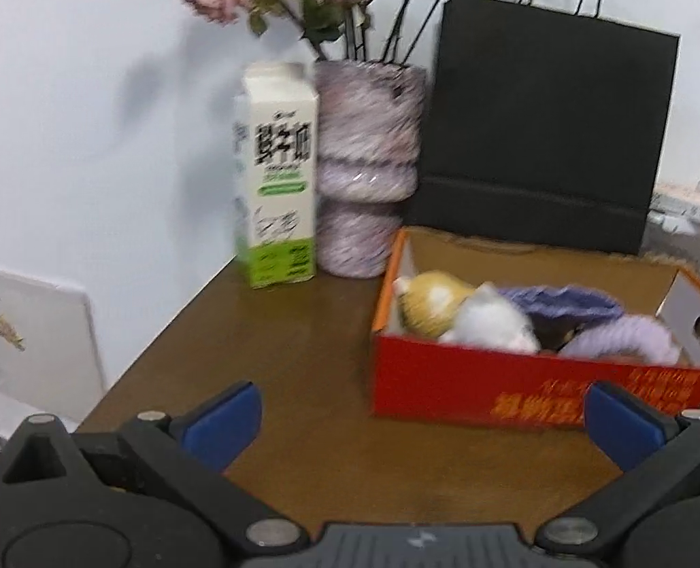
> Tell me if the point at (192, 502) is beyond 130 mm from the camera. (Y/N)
N
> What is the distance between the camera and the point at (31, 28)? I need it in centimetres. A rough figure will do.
about 66 cm
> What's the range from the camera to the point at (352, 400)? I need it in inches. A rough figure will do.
about 15 in
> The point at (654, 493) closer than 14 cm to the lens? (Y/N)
Y
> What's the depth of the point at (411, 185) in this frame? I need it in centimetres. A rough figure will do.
about 54 cm
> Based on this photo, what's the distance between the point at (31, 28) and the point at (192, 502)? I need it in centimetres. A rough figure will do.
about 91 cm
